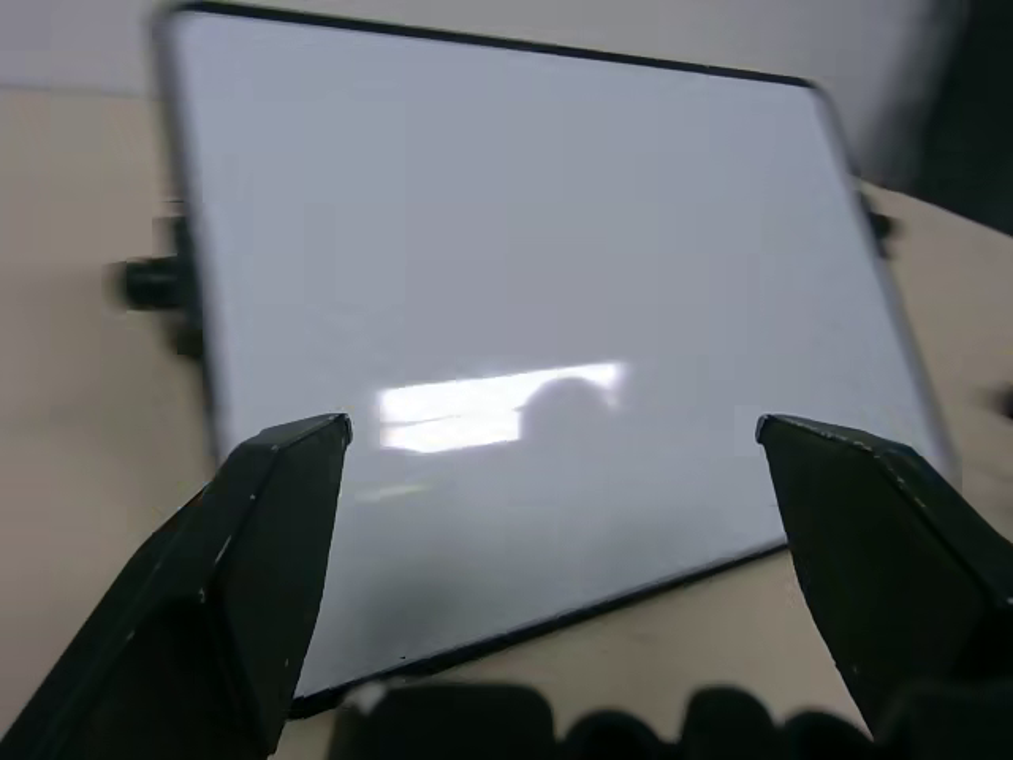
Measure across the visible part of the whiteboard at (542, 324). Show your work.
Real size ≈ 19.5 cm
Edge pixels: (448, 34), (629, 593)
Size in pixels = √((629 − 448)² + (593 − 34)²) = 588 px
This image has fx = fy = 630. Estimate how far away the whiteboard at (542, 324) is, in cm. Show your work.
Distance = focal length × real size / size in pixels = 630 × 19.5 / 588 = 20.9 cm
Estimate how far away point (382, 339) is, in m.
0.18
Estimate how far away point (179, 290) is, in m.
0.17
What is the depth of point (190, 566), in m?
0.06
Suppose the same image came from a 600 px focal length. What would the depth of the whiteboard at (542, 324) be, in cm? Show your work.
Distance = focal length × real size / size in pixels = 600 × 19.5 / 588 = 19.9 cm
